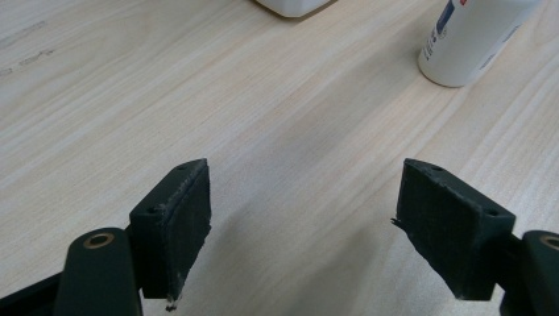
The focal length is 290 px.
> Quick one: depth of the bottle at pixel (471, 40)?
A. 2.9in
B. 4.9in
B
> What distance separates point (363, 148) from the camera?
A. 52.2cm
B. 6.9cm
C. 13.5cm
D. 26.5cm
C
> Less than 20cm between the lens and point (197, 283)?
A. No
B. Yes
B
